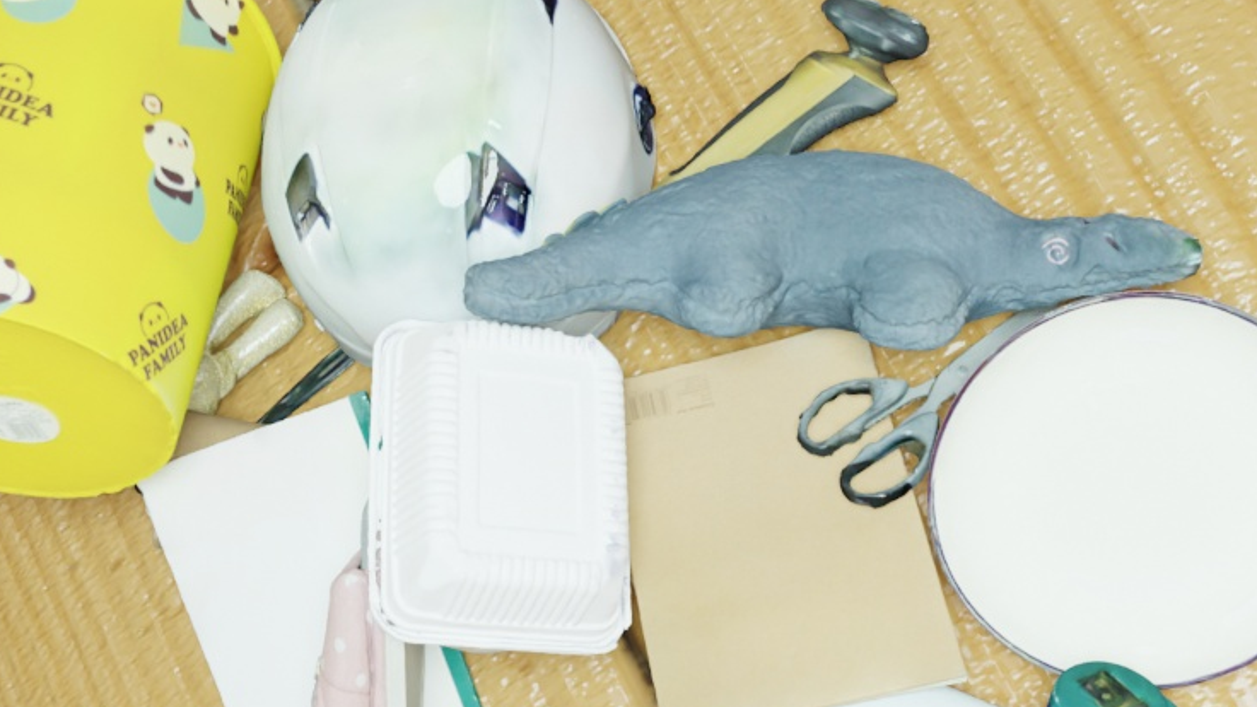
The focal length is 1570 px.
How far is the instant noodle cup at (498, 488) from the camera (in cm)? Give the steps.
Edge pixels: (498, 323), (498, 651)
Physical size ≈ 16.4 cm
Size in pixels = 651 - 323 = 328 px
Depth = focal length * physical size / size in pixels = 1570 * 16.4 / 328 = 78.5 cm
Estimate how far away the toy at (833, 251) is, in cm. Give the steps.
Edge pixels: (467, 302), (1199, 247)
Physical size ≈ 37.4 cm
Size in pixels = sqrt((1199 - 467)^2 + (302 - 247)^2) = 734 px
Depth = focal length * physical size / size in pixels = 1570 * 37.4 / 734 = 80.0 cm
